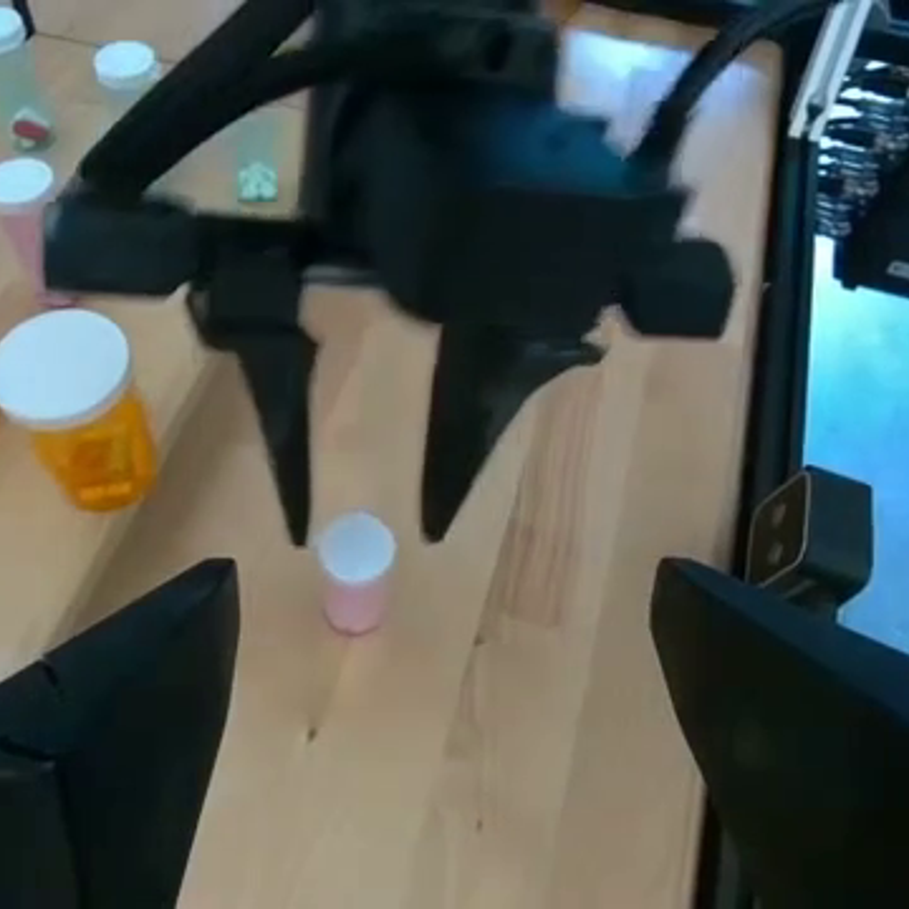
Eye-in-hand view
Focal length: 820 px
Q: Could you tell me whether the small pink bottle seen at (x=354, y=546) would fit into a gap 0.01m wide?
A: no
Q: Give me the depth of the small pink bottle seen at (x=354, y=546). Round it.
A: It's about 29cm away.
